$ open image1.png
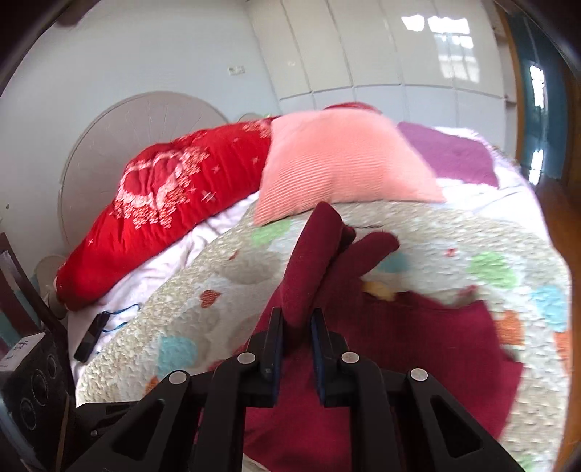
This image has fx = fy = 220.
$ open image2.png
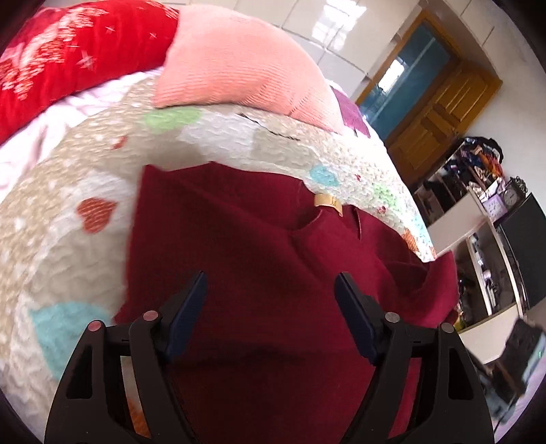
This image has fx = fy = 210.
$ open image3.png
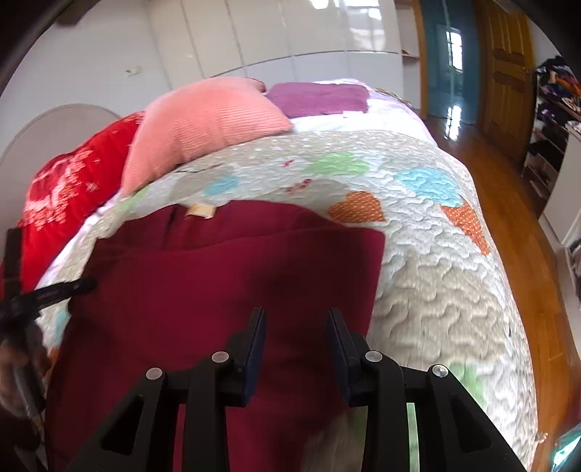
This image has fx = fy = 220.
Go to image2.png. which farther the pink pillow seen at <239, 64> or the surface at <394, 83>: the surface at <394, 83>
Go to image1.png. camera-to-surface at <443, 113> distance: 1136 millimeters
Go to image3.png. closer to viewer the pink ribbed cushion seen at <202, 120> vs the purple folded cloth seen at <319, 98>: the pink ribbed cushion
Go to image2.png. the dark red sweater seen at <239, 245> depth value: 170 millimeters
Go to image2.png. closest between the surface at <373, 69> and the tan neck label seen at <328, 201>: the tan neck label seen at <328, 201>
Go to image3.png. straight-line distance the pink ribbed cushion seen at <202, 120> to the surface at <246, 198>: 249 millimeters
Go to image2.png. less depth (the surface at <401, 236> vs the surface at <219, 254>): the surface at <219, 254>
